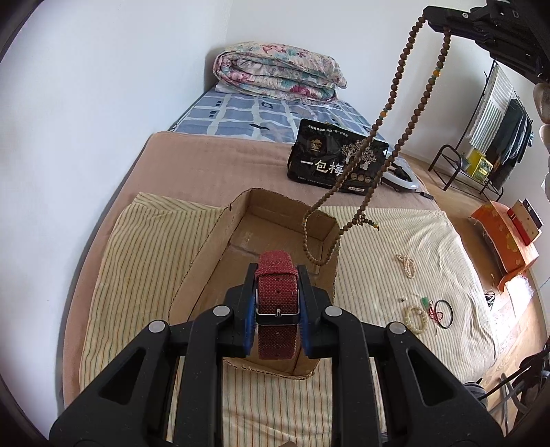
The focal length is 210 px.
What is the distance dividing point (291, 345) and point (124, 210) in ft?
1.249

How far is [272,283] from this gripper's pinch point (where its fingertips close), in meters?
0.031

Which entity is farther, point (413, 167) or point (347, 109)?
point (413, 167)

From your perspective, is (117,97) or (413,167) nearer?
(117,97)

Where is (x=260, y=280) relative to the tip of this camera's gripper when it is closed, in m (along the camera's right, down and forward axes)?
(-0.007, -0.003, -0.028)

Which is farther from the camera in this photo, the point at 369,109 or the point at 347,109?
the point at 369,109

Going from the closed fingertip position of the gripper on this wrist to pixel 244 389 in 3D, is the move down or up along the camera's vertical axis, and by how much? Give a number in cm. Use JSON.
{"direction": "down", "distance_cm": 17.8}

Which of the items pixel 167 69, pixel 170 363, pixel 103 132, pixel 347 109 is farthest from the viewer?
pixel 347 109

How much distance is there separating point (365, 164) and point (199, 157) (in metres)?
0.412

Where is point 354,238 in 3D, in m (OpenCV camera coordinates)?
(0.162, 0.043, 0.414)

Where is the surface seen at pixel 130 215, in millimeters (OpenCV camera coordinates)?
(-268, -4, 325)

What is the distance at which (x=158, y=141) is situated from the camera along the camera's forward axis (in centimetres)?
49.2

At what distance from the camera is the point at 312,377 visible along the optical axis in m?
0.222

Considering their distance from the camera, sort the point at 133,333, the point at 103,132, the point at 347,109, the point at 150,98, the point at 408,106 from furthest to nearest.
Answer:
the point at 408,106 → the point at 347,109 → the point at 150,98 → the point at 103,132 → the point at 133,333

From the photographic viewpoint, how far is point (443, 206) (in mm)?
1321

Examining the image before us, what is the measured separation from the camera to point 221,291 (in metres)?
0.281

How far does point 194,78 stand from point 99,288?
2.990ft

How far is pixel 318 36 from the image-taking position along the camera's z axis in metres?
1.100

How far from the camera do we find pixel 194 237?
332 millimetres

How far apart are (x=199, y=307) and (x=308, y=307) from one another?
225 mm

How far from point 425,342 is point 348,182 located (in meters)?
0.405

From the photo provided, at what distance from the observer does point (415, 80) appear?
128.7 cm

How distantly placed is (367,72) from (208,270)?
71.12 inches

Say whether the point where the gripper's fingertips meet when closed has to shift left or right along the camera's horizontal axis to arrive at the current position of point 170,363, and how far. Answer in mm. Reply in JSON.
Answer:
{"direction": "left", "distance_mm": 38}

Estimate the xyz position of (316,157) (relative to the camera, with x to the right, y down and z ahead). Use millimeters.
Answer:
(94, -138, 469)

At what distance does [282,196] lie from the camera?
35.2 centimetres

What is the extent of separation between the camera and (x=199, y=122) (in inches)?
26.72
